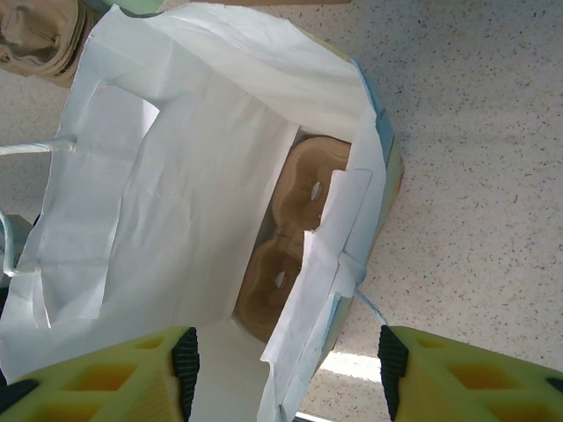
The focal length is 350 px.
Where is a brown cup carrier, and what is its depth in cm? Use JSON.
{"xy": [303, 182], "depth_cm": 36.1}
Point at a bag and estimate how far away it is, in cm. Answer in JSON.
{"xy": [192, 98], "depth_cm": 21.6}
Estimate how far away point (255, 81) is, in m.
0.223
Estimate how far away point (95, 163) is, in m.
0.183
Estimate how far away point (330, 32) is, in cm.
38.2
